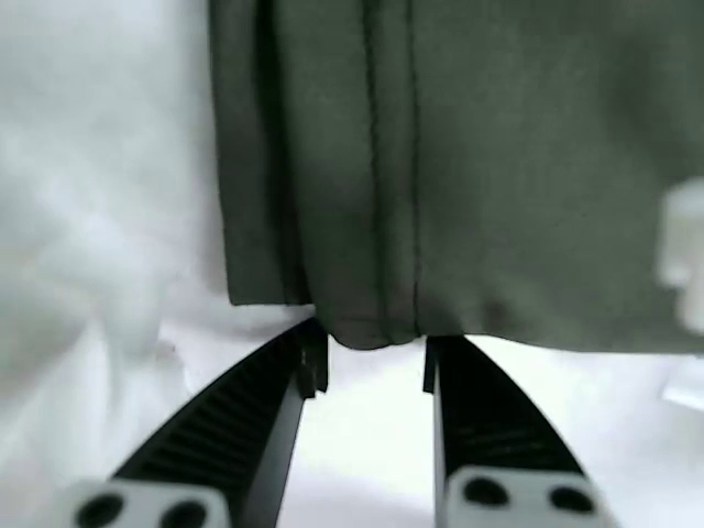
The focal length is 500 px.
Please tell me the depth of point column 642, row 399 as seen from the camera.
0.153 m

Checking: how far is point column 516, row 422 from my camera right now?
0.091 m

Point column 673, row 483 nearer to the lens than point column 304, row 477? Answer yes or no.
no

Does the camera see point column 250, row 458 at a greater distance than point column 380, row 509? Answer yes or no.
no

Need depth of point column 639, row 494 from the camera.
0.197 m

